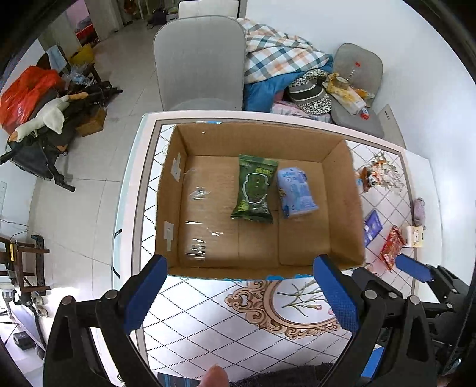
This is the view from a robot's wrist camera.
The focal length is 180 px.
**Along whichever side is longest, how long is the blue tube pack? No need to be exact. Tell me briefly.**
0.09 metres.

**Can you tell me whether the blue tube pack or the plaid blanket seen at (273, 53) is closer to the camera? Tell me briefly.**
The blue tube pack, it seems.

